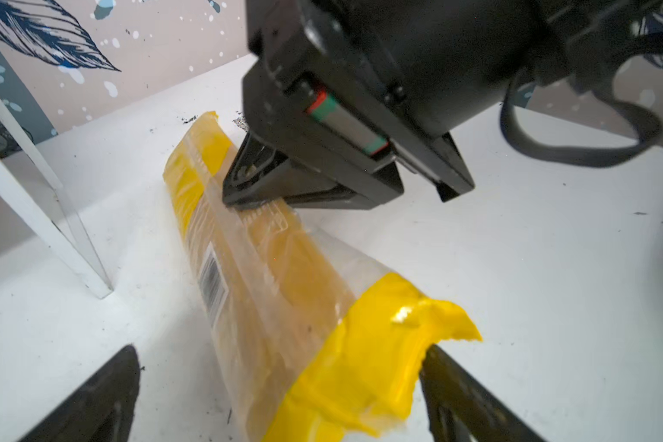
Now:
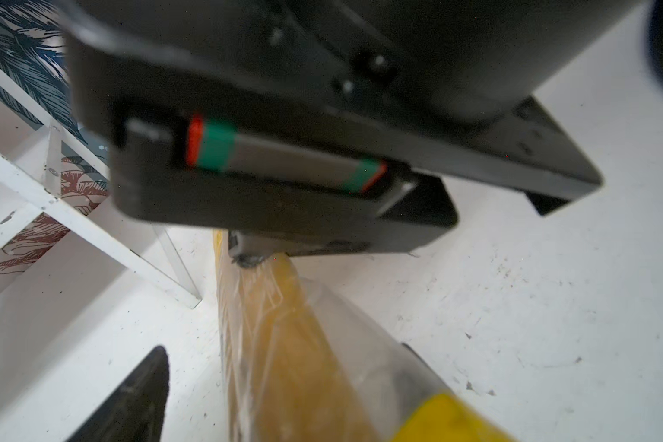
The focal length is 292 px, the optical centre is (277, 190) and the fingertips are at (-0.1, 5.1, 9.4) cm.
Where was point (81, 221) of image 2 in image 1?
[4, 177]
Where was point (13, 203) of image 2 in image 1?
out of view
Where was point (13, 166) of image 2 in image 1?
out of view
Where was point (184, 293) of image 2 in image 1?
[97, 279]
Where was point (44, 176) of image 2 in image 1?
out of view
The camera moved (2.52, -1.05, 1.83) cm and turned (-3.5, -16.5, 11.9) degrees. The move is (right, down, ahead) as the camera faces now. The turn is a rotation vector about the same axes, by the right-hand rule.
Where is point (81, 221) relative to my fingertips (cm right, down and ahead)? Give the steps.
In image 1: (4, 177)
Lens distortion: small
With the camera's turn undone = (4, 177) rotated by (3.5, 16.5, -11.9) degrees = (131, 202)
Shift in x = 131 − 81 = 50 px
Pixels from centre = 131 − 277 = -146 px
Depth = (focal length × move right − pixels from centre × move ahead) ÷ shift = (292 × 2.52 − (-146) × 1.83) ÷ 50 = (735.84 − (-267.18)) ÷ 50 = 1003.02 ÷ 50 = 20.1 cm
Right of the camera = (x − centre x) × depth ÷ focal length = (81 − 277) × 20.1 ÷ 292 = -13.5 cm
Down from the camera = (y − centre y) × depth ÷ focal length = (221 − 190) × 20.1 ÷ 292 = 2.1 cm
Offset = (right, down, depth) − fingertips = (-13.5, 2.1, 20.1) − (-0.1, 5.1, 9.4) = (-13.4, -3.0, 10.7) cm
Between the fingers? no
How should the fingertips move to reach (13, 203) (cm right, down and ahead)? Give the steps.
In image 1: out of view, so can't triangulate
Depth ≈ 18.9 cm
Right of the camera = (x − centre x) × depth ÷ focal length = (13 − 277) × 18.9 ÷ 292 = -17.1 cm
Down from the camera = (y − centre y) × depth ÷ focal length = (203 − 190) × 18.9 ÷ 292 = 0.8 cm
Offset = (right, down, depth) − fingertips = (-17.1, 0.8, 18.9) − (-0.1, 5.1, 9.4) = (-17.0, -4.3, 9.5) cm
Between the fingers? no
